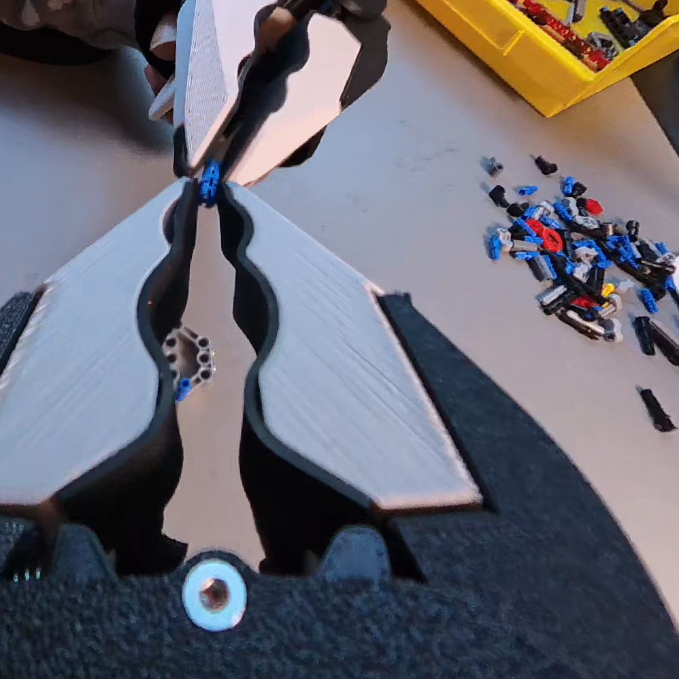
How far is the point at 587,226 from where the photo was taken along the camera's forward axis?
1.370 ft

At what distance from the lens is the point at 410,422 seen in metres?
0.081

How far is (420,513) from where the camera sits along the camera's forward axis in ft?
0.235

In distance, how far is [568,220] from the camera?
16.43 inches

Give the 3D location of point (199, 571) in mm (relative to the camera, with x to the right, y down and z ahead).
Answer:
(-15, 22, 58)

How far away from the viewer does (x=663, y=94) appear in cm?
55.5

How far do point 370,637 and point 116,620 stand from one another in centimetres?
2.3

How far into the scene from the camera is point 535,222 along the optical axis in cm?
40.2

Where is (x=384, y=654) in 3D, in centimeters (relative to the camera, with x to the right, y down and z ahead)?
(0.2, 2.6, 5.6)

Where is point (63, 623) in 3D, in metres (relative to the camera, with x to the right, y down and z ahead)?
(-0.026, 0.025, 0.050)

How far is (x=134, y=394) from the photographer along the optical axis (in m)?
0.075

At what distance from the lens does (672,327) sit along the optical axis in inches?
16.32

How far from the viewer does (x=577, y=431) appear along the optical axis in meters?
0.347
